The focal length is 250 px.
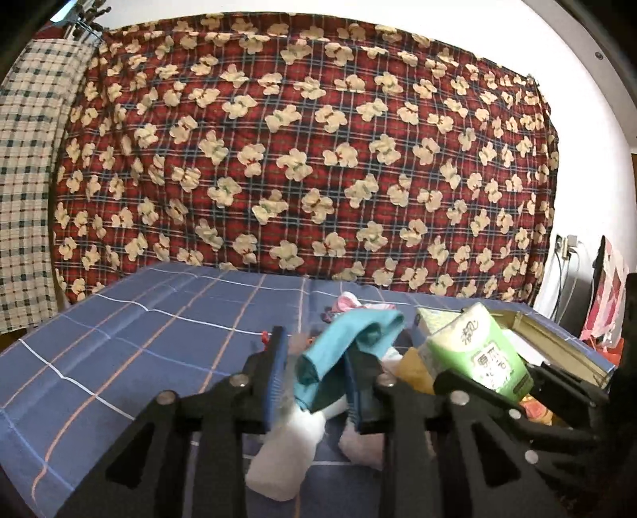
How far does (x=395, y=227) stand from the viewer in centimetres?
54.3

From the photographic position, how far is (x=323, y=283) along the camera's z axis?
552 millimetres

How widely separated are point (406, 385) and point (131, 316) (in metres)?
0.35

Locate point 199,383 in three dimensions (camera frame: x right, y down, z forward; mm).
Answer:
(-106, 105, 196)

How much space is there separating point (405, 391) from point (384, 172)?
519 mm

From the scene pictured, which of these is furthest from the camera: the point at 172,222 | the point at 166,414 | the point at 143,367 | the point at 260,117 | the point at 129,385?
the point at 172,222

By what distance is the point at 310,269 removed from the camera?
0.56 metres

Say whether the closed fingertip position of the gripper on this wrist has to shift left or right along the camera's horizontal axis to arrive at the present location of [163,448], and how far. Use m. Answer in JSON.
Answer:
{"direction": "left", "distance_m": 0.039}

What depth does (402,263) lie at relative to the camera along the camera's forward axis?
22.84 inches

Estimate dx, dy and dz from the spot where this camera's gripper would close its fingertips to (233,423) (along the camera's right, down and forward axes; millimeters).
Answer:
(-22, 7, -74)

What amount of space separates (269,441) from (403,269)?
54.3cm

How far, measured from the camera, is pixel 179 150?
17.79 inches

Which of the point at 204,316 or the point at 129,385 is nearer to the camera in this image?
the point at 129,385

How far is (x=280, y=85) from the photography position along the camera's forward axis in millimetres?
443

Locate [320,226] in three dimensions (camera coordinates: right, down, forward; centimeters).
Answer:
(2.0, -10.1, 52.9)

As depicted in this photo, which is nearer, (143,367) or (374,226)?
(143,367)

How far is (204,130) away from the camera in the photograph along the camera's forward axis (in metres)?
0.44

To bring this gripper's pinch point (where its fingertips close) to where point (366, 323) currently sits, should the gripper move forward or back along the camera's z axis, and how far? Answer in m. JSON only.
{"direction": "back", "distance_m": 0.022}

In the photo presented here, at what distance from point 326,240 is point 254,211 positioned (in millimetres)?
171

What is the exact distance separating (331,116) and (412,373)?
1.690 ft

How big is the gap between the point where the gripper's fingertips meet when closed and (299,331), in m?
0.20

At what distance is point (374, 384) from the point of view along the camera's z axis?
74 mm

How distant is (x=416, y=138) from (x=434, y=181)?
0.11m

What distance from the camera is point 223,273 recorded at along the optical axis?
0.52 m

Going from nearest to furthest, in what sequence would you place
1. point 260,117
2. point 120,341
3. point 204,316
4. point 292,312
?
point 120,341, point 204,316, point 292,312, point 260,117

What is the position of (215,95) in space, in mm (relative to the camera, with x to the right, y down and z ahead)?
(-223, -410, 423)

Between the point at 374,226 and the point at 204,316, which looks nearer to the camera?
the point at 204,316
